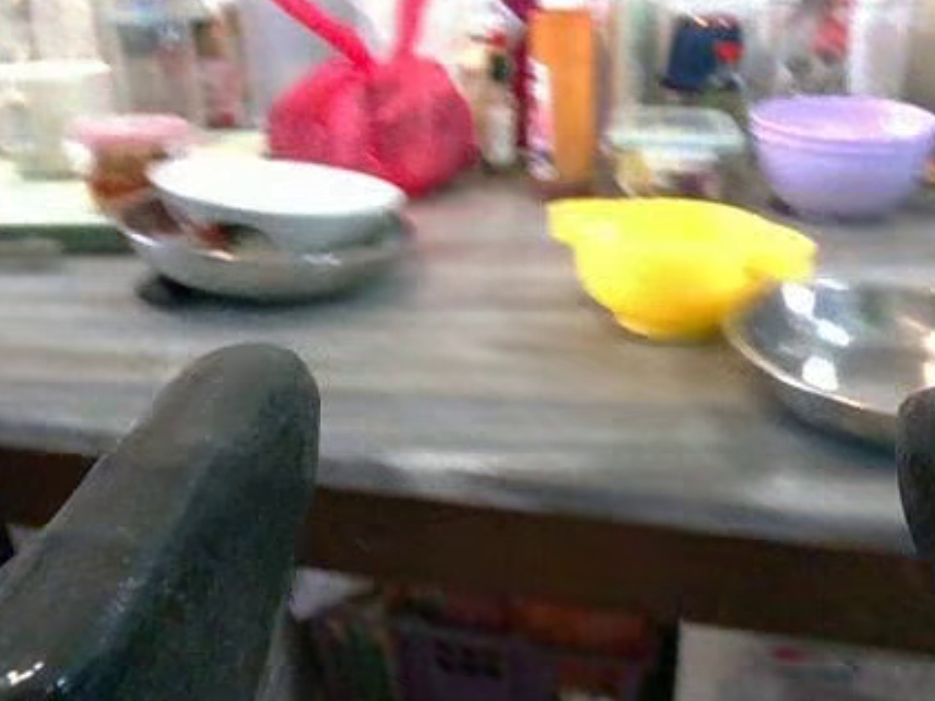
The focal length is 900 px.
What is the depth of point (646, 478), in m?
0.356
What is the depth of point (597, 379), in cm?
43.6
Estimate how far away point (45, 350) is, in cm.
46.3
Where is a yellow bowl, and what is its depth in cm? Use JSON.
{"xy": [670, 268], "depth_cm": 44.4}
